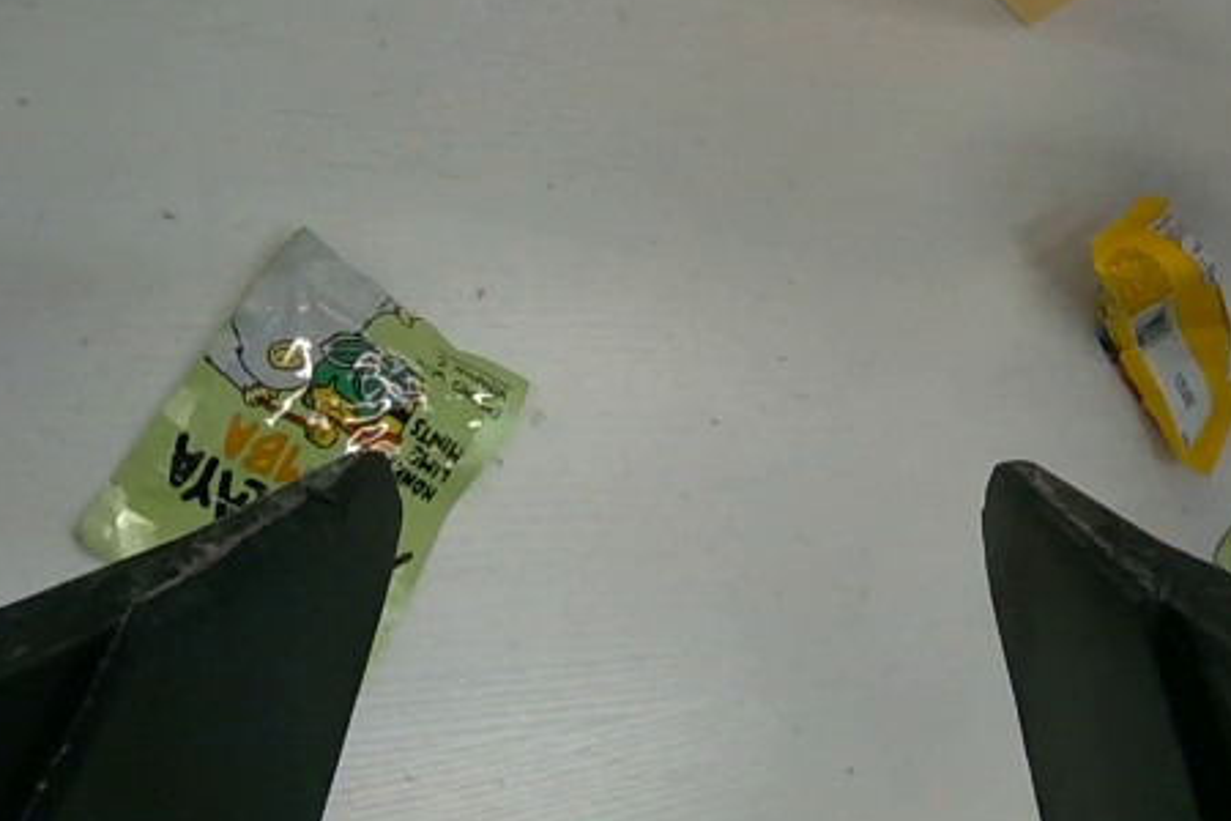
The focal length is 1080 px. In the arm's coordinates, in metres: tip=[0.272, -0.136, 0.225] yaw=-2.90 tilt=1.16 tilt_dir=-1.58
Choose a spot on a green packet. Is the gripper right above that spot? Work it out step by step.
Green packet: at (321, 370)
Going straight down, the gripper lands at: (367, 538)
Offset right in the image ~ -0.019 m
Offset up in the image ~ 0.050 m
Image right, in the arm's axes = (cos(yaw), sin(yaw)) = (cos(-2.90), sin(-2.90)) = (-0.971, -0.239)
Image up, in the arm's axes = (-sin(yaw), cos(yaw)) = (0.239, -0.971)
Move = offset right * image right + offset up * image up = -0.019 * (-0.971, -0.239) + 0.050 * (0.239, -0.971) = (0.030, -0.044) m
Goal = tip + move = (0.272, -0.136) + (0.030, -0.044) = (0.302, -0.180) m
Distance to move = sqrt(0.030**2 + (-0.044)**2) = 0.053 m
Lined up (within 0.02 m)? 0.053 >= 0.02, so no
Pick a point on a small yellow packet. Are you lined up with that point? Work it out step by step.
Small yellow packet: at (1166, 329)
Going straight down, the gripper lands at: (367, 538)
Offset right in the image ~ 0.334 m
Offset up in the image ~ 0.100 m
Image right, in the arm's axes = (cos(yaw), sin(yaw)) = (cos(-2.90), sin(-2.90)) = (-0.971, -0.239)
Image up, in the arm's axes = (-sin(yaw), cos(yaw)) = (0.239, -0.971)
Move = offset right * image right + offset up * image up = 0.334 * (-0.971, -0.239) + 0.100 * (0.239, -0.971) = (-0.300, -0.177) m
Goal = tip + move = (0.272, -0.136) + (-0.300, -0.177) = (-0.028, -0.313) m
Distance to move = sqrt((-0.300)**2 + (-0.177)**2) = 0.348 m
Lined up (within 0.02 m)? 0.348 >= 0.02, so no
